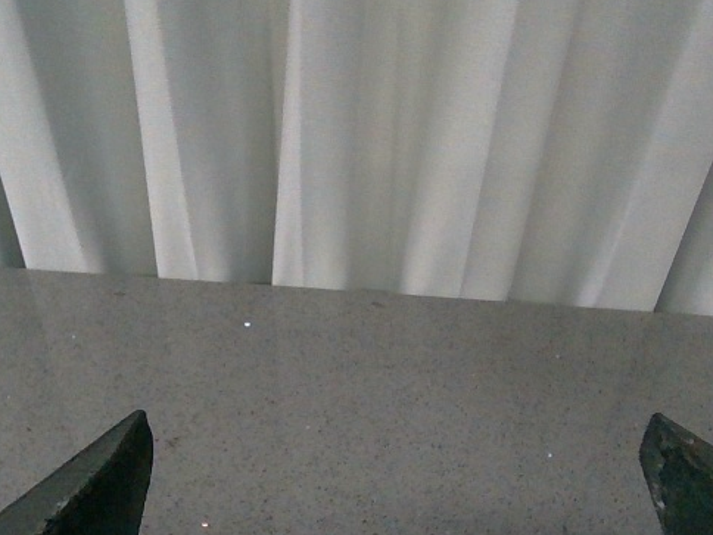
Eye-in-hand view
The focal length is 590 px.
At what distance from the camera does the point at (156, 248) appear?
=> 0.663 meters
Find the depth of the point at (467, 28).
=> 0.525 meters
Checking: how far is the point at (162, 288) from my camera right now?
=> 0.659 meters
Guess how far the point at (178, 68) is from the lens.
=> 0.542 meters
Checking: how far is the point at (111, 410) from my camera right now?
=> 0.476 meters
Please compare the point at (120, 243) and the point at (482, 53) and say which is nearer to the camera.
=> the point at (482, 53)
